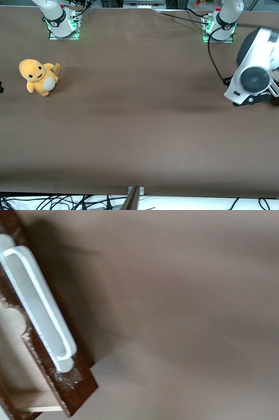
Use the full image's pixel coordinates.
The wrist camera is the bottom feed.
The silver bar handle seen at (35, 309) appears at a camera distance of 418 mm.
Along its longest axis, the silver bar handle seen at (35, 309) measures 219 mm.
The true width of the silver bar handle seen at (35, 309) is 41 mm.
